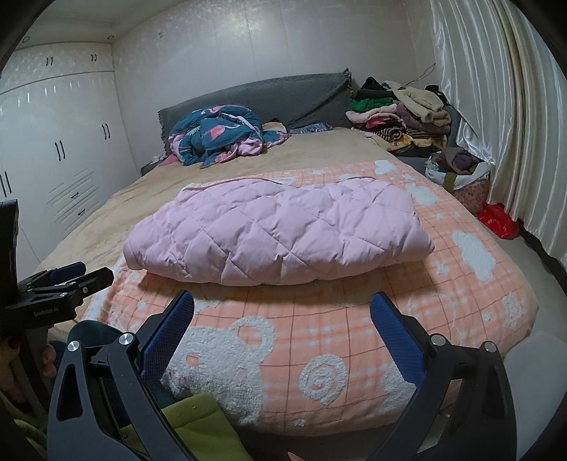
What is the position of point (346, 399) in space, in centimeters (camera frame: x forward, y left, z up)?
(21.4, -8.2, -21.6)

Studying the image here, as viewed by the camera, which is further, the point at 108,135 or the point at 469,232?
the point at 108,135

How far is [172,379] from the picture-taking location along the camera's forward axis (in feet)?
0.86

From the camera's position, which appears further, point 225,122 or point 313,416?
point 225,122

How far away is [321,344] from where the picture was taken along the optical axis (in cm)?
26.9

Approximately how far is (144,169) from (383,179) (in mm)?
2526

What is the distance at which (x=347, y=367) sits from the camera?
0.24m

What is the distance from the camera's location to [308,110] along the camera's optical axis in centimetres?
184.6

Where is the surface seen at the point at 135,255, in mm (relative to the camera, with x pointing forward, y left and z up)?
(355, 288, -43)

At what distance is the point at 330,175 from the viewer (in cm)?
77.3

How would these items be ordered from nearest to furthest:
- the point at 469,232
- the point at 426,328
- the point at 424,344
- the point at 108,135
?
the point at 424,344 < the point at 426,328 < the point at 469,232 < the point at 108,135

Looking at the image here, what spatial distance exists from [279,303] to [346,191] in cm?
23.5

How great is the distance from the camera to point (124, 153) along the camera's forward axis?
7.163ft

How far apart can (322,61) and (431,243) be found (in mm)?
2326

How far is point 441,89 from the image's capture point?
119.1cm

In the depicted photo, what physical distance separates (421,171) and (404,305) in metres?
1.57

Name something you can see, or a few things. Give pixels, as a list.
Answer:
- curtain (496, 88)

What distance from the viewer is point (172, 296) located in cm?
37.4
